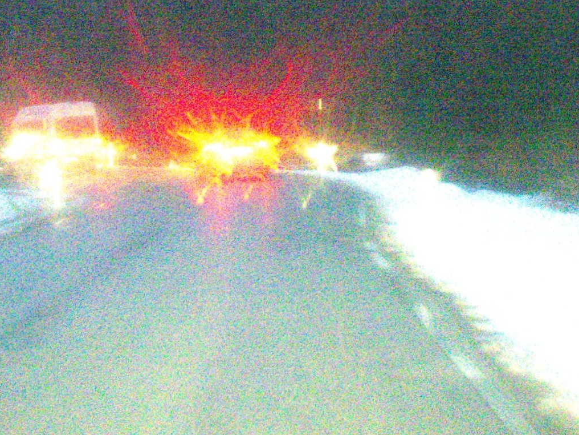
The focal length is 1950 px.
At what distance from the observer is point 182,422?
1006 centimetres

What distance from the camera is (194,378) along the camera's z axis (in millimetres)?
11662

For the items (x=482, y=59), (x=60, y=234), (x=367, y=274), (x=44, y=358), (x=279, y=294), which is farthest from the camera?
(x=482, y=59)

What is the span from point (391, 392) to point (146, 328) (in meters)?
4.05

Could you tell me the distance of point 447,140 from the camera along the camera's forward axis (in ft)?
213

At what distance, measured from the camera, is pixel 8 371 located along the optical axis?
40.9 feet

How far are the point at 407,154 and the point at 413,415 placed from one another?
51.8 meters

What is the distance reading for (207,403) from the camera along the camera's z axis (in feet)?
35.5

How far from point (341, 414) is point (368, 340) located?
3614 millimetres

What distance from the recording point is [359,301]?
17438 mm

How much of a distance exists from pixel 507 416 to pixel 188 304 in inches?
277

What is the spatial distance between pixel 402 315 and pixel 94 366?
448 centimetres

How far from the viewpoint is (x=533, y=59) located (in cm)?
5876

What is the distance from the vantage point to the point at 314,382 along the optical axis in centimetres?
1198

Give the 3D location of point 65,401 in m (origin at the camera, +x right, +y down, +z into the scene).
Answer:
(-1.26, 1.03, 10.97)

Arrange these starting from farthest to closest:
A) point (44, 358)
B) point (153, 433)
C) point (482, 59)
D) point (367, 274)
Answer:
point (482, 59) > point (367, 274) > point (44, 358) > point (153, 433)

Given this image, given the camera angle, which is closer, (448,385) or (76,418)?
(76,418)

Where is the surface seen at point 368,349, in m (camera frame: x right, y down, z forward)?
(0.56, 0.92, 13.82)

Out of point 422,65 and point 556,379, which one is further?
point 422,65

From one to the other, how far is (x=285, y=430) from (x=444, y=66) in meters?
56.4

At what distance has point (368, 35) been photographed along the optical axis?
67577 mm

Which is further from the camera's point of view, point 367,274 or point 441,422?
point 367,274

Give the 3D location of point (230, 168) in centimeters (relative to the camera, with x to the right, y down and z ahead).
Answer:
(-160, -133, 5307)
